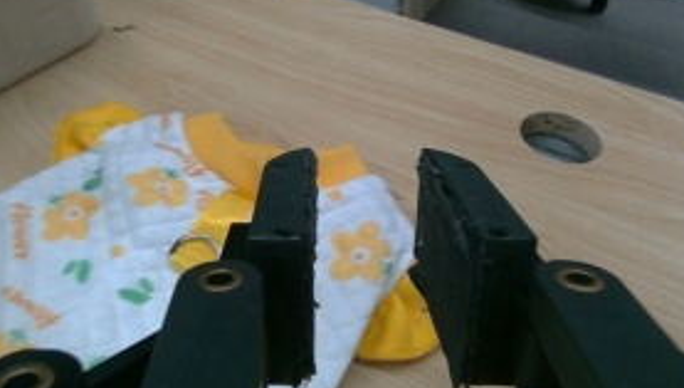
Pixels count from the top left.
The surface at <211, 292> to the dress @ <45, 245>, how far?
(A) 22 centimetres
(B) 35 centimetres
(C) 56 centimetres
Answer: (A)
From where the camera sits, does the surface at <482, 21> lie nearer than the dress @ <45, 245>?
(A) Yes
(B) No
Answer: (B)
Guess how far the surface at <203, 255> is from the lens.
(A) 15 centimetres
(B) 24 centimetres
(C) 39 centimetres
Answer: (B)
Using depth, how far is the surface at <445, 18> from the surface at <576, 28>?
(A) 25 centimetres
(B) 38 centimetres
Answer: (B)
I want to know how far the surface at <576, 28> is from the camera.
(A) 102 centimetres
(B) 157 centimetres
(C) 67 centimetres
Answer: (B)
